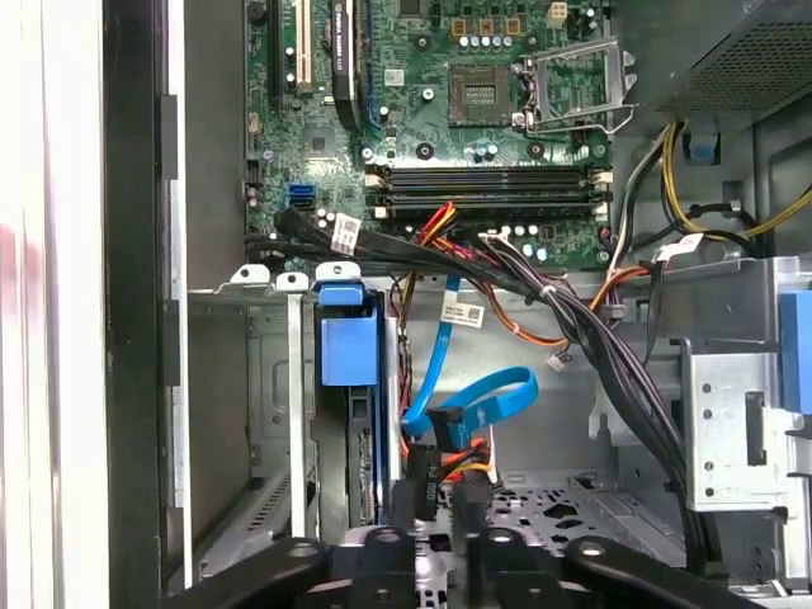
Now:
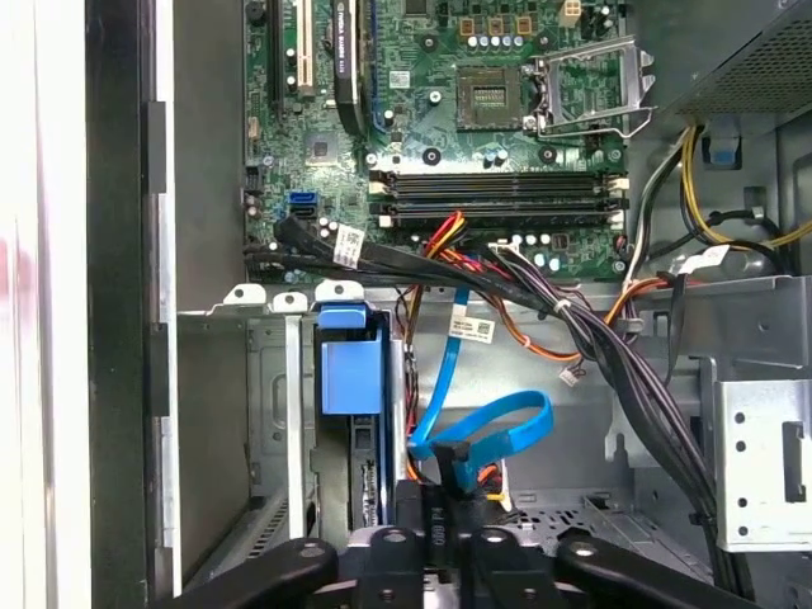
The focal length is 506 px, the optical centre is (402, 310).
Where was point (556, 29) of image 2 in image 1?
[543, 30]
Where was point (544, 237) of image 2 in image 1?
[532, 228]
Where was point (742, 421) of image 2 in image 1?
[709, 391]
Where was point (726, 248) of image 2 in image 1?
[700, 236]
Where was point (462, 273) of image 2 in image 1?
[453, 260]
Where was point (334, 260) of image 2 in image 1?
[332, 248]
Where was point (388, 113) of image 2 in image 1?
[384, 109]
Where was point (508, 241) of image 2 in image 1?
[497, 232]
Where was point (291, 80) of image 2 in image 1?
[290, 77]
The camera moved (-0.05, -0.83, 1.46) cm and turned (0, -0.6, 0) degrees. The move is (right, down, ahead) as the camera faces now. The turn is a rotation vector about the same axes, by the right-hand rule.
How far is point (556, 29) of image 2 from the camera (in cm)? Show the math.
Match in image 1: (543, 30)
Lens distortion: small
Corrected for the turn = (543, 30) rotated by (0, 0.6, 0) degrees = (549, 29)
Shift in x = 549 - 556 = -7 px, too small to triangulate
Depth ≈ 32.8 cm
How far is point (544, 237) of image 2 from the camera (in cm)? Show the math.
Match in image 1: (532, 228)
Lens distortion: small
Corrected for the turn = (532, 228) rotated by (0, 0.6, 0) degrees = (538, 228)
Shift in y = 228 - 237 = -9 px, too small to triangulate
Depth ≈ 31.3 cm
